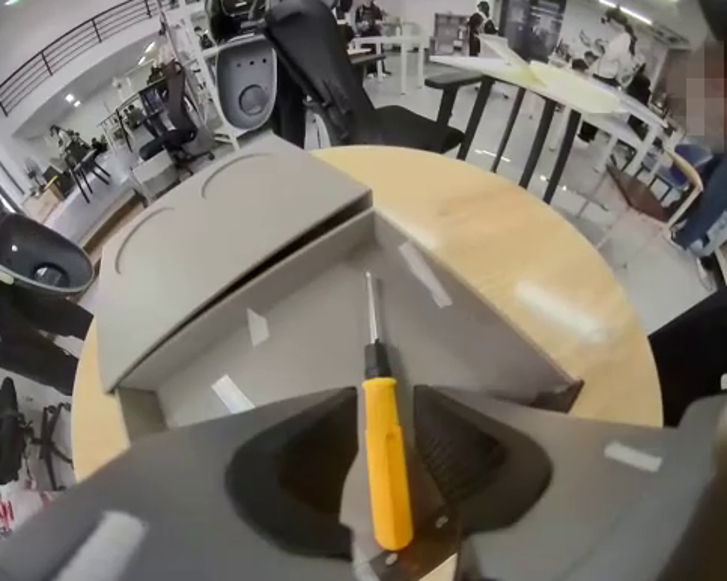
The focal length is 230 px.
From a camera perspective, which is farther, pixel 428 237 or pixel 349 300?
pixel 428 237

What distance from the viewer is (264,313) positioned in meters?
0.165

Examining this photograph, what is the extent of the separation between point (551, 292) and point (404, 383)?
149 millimetres

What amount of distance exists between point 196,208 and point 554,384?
302mm

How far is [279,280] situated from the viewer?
0.500 feet

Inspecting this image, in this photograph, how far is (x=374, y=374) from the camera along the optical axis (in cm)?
13.1

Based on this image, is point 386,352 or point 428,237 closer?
point 386,352

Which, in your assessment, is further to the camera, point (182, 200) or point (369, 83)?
point (369, 83)

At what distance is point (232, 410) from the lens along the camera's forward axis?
0.136m

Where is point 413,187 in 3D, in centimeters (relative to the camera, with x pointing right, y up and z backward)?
(5.5, 11.6, -23.7)

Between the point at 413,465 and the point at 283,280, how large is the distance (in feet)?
0.466

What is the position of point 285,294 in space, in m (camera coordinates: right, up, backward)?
(-0.058, -0.003, -0.166)

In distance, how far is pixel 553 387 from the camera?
0.342 feet

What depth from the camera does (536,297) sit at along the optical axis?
161mm

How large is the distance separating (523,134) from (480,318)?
9.278ft

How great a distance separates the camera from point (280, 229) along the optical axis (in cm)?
14.8

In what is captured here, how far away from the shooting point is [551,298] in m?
0.158
